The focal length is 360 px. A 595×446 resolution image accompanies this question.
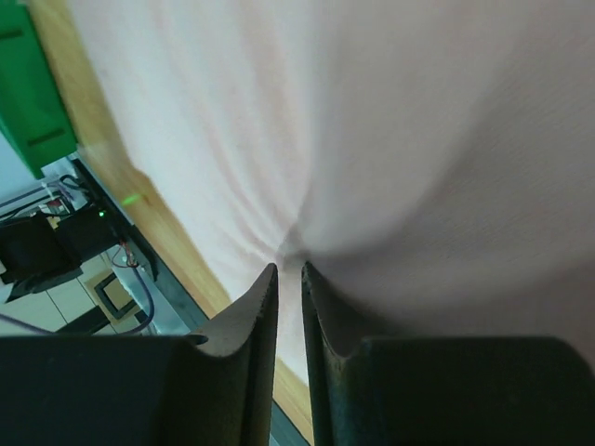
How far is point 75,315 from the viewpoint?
4.24 m

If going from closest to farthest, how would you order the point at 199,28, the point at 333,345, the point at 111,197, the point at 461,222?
the point at 333,345
the point at 461,222
the point at 199,28
the point at 111,197

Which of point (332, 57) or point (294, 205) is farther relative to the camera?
point (294, 205)

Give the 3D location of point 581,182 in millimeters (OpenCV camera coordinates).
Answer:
(57, -8, 70)

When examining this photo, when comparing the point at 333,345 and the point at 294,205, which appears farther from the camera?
the point at 294,205

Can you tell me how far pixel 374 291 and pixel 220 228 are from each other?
0.411ft

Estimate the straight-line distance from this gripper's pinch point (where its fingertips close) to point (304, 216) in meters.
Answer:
0.02

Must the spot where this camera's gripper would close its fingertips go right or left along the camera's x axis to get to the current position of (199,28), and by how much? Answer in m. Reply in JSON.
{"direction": "left", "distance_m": 0.035}

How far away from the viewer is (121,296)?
1.55 m

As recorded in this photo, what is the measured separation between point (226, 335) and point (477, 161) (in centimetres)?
7.0

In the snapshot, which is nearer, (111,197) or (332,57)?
(332,57)

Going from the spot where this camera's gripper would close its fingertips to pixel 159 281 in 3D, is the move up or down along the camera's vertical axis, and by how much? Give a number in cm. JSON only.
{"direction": "down", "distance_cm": 6.3}

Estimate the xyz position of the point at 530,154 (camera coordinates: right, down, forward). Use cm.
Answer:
(5.0, -1.4, 7.5)

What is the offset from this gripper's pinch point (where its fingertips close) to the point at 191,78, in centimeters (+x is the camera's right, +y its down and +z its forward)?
(-4.5, -8.5, 1.4)

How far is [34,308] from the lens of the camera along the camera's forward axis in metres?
4.02

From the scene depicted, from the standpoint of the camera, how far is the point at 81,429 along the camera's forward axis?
2.9cm

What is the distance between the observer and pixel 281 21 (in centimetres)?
10.7

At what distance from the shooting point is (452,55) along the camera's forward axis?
7.5 centimetres

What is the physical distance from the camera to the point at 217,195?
0.690ft

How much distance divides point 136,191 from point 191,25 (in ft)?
0.83

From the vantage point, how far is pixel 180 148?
215mm

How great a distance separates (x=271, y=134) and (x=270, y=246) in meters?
0.07

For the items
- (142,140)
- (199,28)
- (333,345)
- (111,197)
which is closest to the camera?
(333,345)

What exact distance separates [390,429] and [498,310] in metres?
0.08

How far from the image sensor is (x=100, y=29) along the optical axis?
0.21m

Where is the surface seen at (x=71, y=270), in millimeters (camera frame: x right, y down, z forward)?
(-276, 61, 442)

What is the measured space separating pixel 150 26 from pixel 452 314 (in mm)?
177
